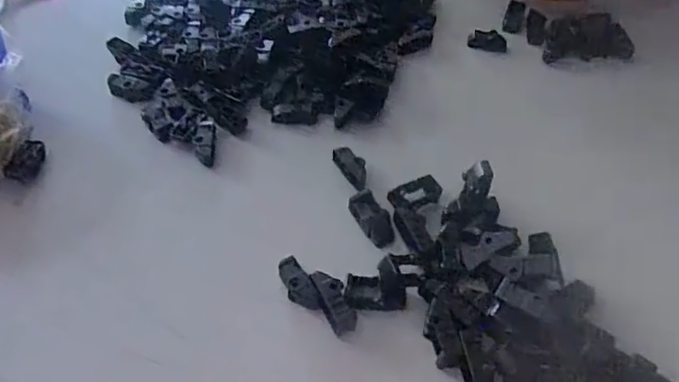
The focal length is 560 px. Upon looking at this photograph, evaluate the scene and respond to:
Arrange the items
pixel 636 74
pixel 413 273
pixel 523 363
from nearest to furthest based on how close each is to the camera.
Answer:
pixel 523 363
pixel 413 273
pixel 636 74

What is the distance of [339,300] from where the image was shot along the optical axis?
0.428 metres

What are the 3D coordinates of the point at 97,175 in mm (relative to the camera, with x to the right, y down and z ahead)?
(-222, -14, 521)

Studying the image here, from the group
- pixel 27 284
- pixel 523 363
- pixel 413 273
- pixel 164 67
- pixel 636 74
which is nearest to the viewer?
pixel 523 363

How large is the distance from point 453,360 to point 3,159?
400 mm

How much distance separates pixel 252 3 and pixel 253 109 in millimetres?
162

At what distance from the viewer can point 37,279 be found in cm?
49.7

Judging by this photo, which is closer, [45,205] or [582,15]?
[45,205]

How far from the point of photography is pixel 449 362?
412 mm

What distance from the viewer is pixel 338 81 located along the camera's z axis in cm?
57.1

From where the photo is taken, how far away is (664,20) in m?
0.642

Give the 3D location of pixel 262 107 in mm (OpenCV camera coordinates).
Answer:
(-77, -83, 560)

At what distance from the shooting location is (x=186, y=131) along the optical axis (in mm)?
527

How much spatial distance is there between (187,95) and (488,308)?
0.347 m

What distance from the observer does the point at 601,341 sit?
40.0 centimetres

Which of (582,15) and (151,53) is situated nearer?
(151,53)

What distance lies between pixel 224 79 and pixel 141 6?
0.164 meters

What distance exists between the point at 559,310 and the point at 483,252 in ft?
0.232

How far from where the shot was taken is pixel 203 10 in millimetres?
647

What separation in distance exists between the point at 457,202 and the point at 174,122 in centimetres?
27.4

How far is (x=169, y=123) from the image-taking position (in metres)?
0.533

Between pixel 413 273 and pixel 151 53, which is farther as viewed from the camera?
pixel 151 53

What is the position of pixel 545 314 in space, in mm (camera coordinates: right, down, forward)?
(147, 88, 403)
